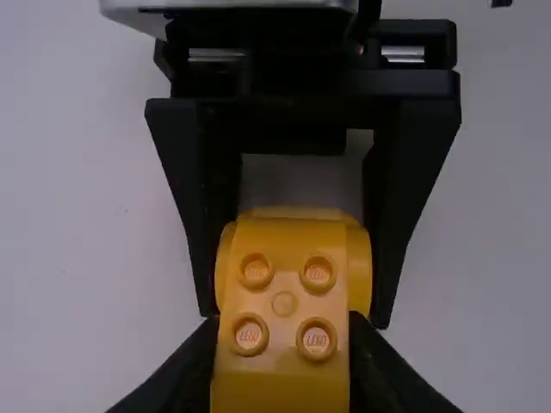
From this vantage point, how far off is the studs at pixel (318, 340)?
8.0 cm.
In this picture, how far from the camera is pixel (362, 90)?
10.0 cm.
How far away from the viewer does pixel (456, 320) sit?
13.4 cm.
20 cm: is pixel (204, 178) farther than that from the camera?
No.
